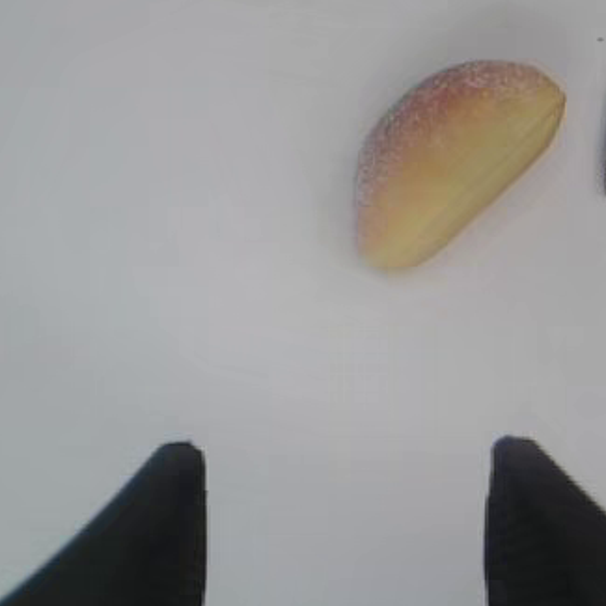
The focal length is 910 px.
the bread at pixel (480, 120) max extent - 11 centimeters.
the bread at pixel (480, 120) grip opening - 6 centimeters.
